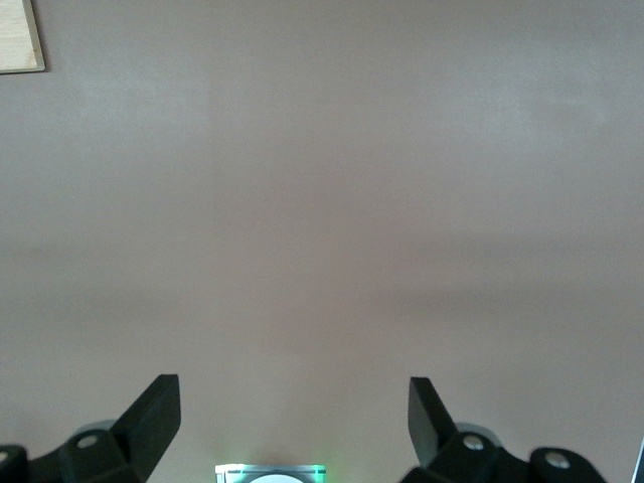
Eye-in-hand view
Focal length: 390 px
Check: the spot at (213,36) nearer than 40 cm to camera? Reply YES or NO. NO
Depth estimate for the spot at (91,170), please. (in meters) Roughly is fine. approximately 0.56 m
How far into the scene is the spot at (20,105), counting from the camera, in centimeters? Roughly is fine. approximately 54 cm
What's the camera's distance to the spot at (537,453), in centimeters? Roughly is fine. approximately 10 cm
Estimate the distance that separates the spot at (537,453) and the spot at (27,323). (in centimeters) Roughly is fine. approximately 74 cm
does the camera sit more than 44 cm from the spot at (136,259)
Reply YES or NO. YES
